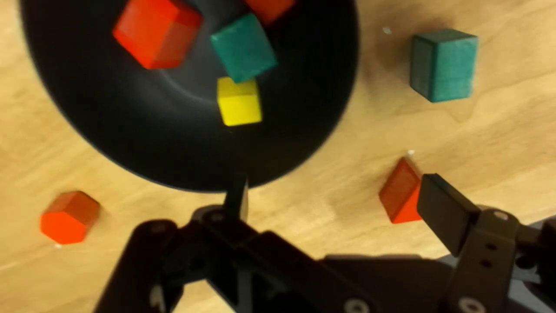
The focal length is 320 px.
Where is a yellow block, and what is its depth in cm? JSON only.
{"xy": [238, 94], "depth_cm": 20.7}
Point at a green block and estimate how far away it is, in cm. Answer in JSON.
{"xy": [443, 48], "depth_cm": 20.1}
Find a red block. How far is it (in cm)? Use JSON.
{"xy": [398, 194], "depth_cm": 27.5}
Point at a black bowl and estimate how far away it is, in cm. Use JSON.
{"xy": [143, 113], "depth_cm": 23.5}
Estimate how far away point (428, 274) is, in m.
0.089
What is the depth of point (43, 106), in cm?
24.5
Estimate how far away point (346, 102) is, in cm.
18.7
